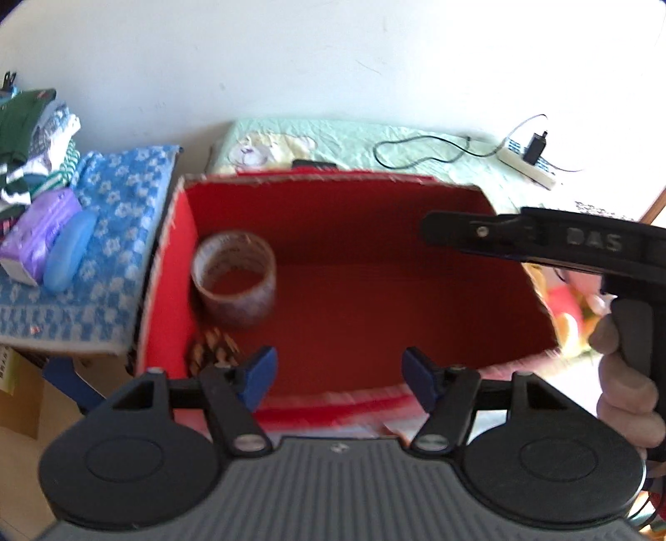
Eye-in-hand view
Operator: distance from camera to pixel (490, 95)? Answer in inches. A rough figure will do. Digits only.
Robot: 21
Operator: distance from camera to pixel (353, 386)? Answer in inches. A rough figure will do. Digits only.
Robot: 11
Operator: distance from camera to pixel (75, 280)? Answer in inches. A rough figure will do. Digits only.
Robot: 12
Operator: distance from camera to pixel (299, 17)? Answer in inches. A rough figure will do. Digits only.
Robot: 14
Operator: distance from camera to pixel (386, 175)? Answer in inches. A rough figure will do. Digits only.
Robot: 11
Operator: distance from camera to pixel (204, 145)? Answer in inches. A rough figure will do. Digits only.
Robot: 22
